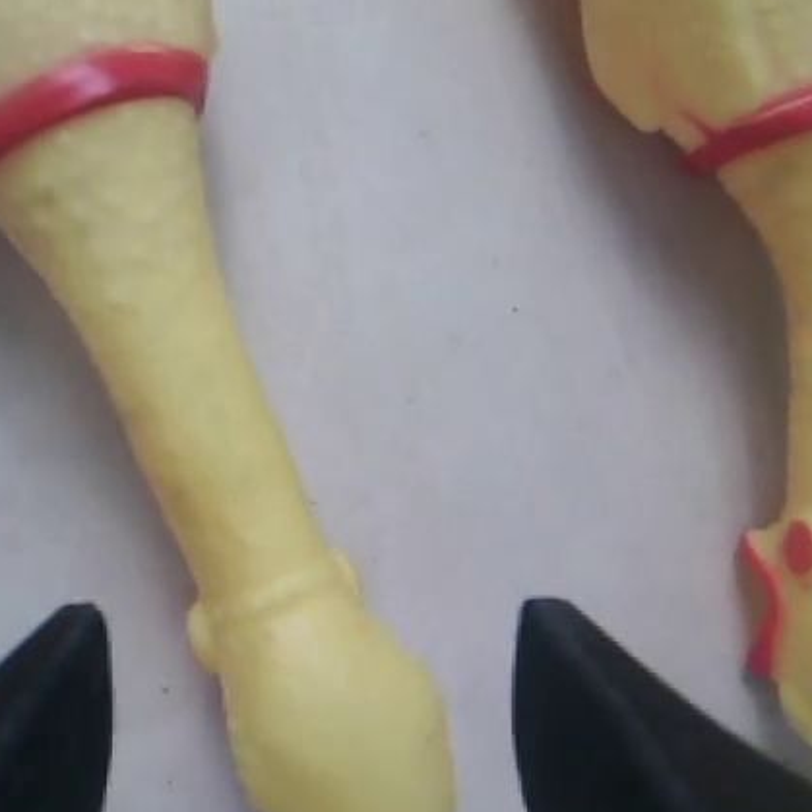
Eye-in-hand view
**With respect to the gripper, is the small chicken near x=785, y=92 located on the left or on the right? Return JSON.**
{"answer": "right"}

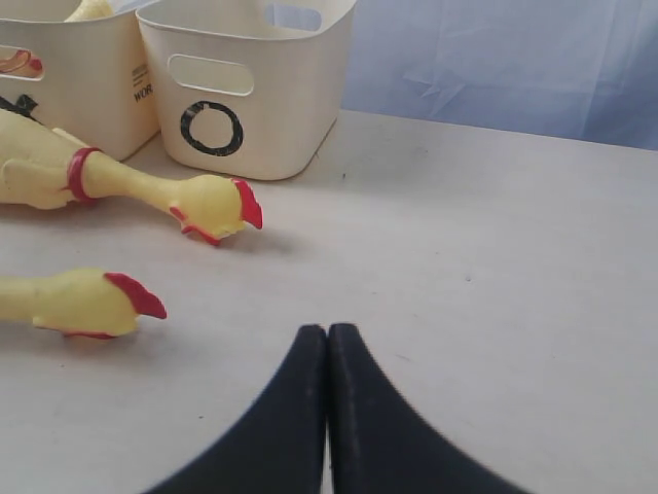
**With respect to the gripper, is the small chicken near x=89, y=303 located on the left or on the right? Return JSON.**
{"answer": "left"}

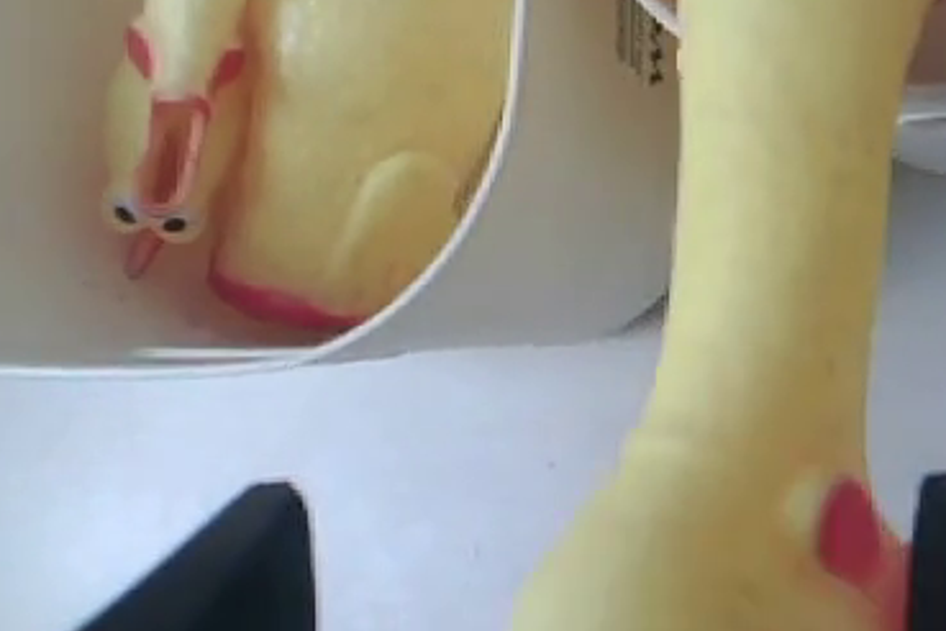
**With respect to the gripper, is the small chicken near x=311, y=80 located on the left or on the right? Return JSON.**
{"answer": "left"}

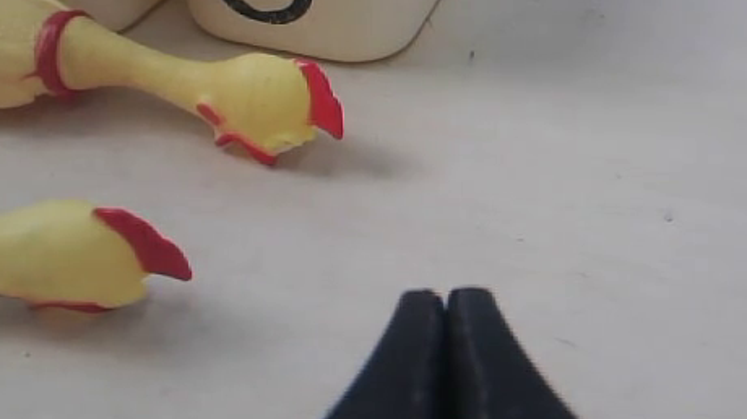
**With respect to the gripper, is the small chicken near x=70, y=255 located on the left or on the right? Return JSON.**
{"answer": "left"}

